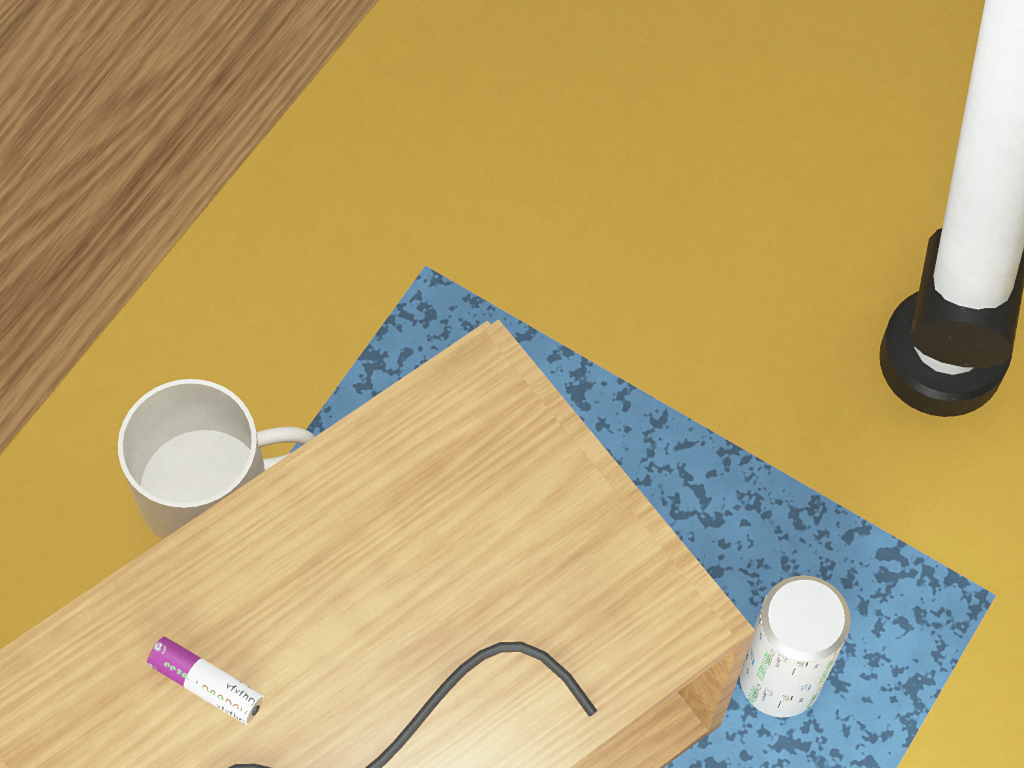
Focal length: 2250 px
1. Not the pixel distance, the real one: how far is the can located at <794, 645> from the mug located at <192, 450>?
About 1.4 ft.
2. Not the pixel distance, the real one: how far is the battery located at <205, 680> from point <117, 233>?
About 4.7 ft.
3. Not the pixel distance, the real one: how far is point <637, 505> from point <920, 409>?
About 1.0 ft.
4. Not the pixel distance, the real one: how far is point <586, 601> from point <433, 750>?
About 0.4 ft.
5. Not the pixel distance, the real one: how far is point <584, 541> from point <835, 65>?
About 1.7 ft.
6. Figure out whether the mug located at <192, 450> or the battery located at <205, 680> is nearer the camera.
The battery.
7. Between the can located at <794, 645> and point <835, 65>, what's closest to the camera?
The can located at <794, 645>.
